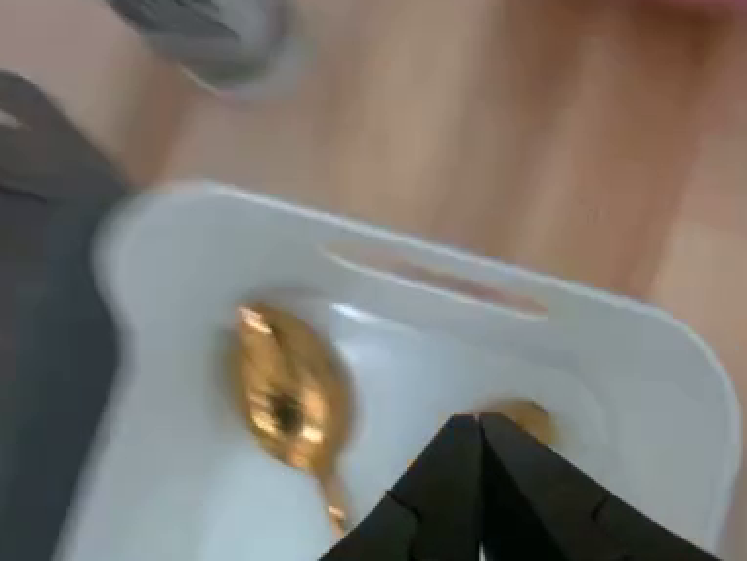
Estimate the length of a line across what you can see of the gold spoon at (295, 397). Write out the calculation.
Real span ≈ 6.9 cm
Opposite edges: (249, 304), (345, 496)
Span in pixels = sqrt((345 - 249)^2 + (496 - 304)^2) = 215 px
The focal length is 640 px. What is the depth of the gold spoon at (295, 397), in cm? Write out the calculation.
Depth = focal length * real span / span in pixels = 640 * 6.9 / 215 = 20.5 cm
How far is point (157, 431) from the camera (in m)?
0.195
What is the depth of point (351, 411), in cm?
20.7
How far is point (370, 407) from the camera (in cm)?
21.0
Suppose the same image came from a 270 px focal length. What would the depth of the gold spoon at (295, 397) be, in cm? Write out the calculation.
Depth = focal length * real span / span in pixels = 270 * 6.9 / 215 = 8.7 cm
